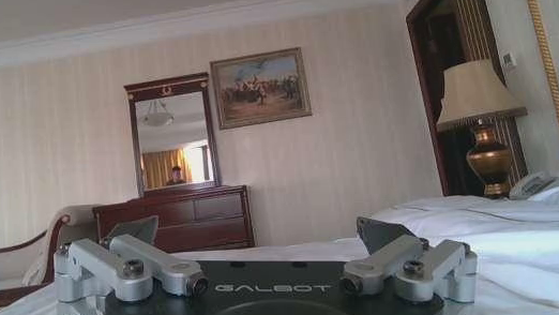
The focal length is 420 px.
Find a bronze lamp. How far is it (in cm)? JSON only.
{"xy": [477, 98], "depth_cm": 207.9}
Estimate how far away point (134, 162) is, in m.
3.506
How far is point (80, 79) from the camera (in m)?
3.656
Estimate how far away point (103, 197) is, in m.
3.485
